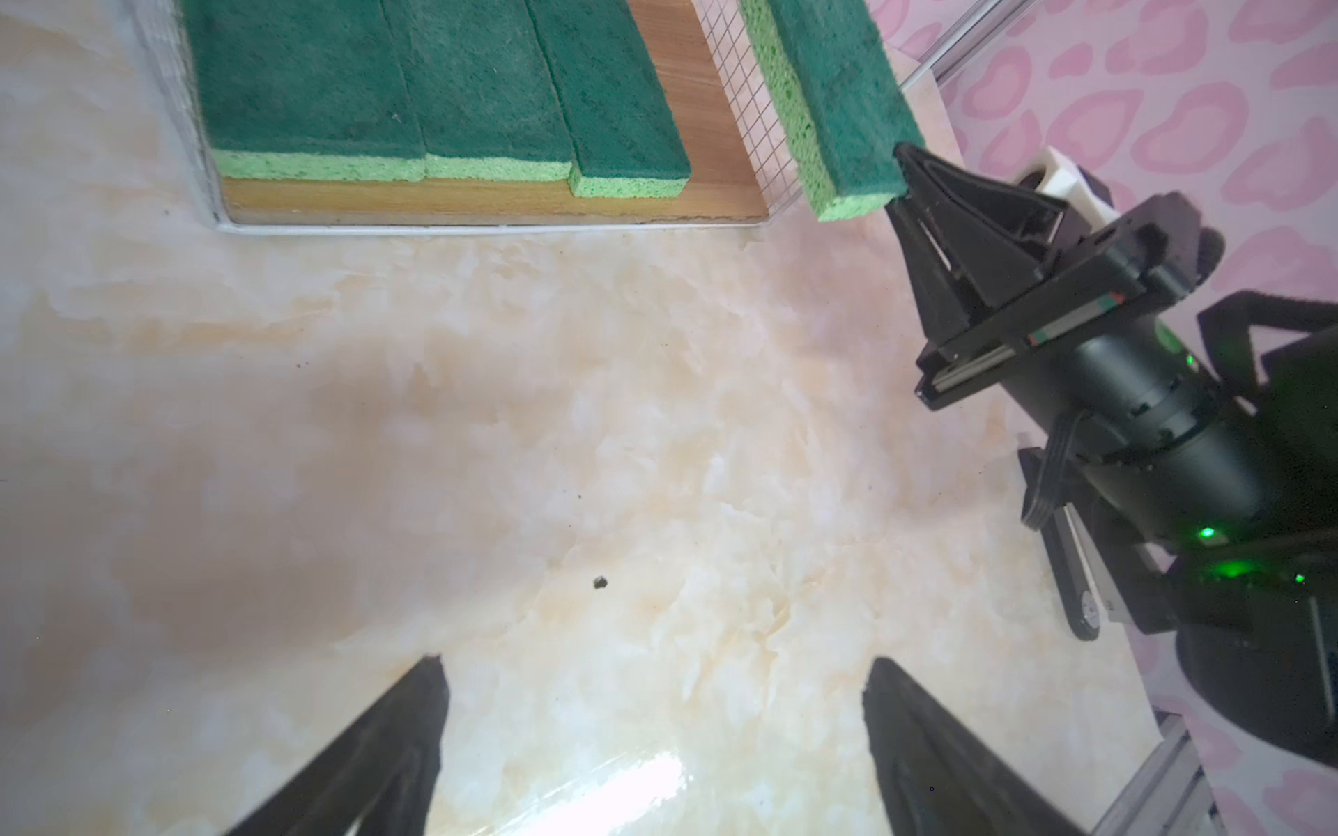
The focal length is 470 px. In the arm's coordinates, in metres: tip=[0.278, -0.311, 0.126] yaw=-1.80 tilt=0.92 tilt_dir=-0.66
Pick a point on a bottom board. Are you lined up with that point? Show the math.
Bottom board: at (722, 196)
Going straight down, the gripper lands at: (506, 644)
Gap right in the picture ≈ 0.109 m
Gap up in the picture ≈ 0.245 m
Picture right, in the arm's axes = (cos(yaw), sin(yaw)) = (cos(-1.80), sin(-1.80)) = (-0.227, -0.974)
Picture up, in the arm's axes = (-sin(yaw), cos(yaw)) = (0.974, -0.227)
Move = gap right × picture right + gap up × picture up = 0.109 × (-0.227, -0.974) + 0.245 × (0.974, -0.227) = (0.214, -0.162) m
Goal = tip + move = (0.278, -0.311) + (0.214, -0.162) = (0.492, -0.473) m
Distance to move = √(0.214² + (-0.162)²) = 0.268 m
Lined up (within 0.02 m)? 0.268 ≥ 0.02, so no
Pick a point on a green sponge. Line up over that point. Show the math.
Green sponge: at (843, 109)
Going straight down, the gripper lands at: (506, 644)
Gap right in the picture ≈ 0.098 m
Gap up in the picture ≈ 0.202 m
Picture right, in the arm's axes = (cos(yaw), sin(yaw)) = (cos(-1.80), sin(-1.80)) = (-0.227, -0.974)
Picture up, in the arm's axes = (-sin(yaw), cos(yaw)) = (0.974, -0.227)
Move = gap right × picture right + gap up × picture up = 0.098 × (-0.227, -0.974) + 0.202 × (0.974, -0.227) = (0.175, -0.141) m
Goal = tip + move = (0.278, -0.311) + (0.175, -0.141) = (0.453, -0.452) m
Distance to move = √(0.175² + (-0.141)²) = 0.225 m
Lined up already (within 0.02 m)? 0.225 ≥ 0.02, so no
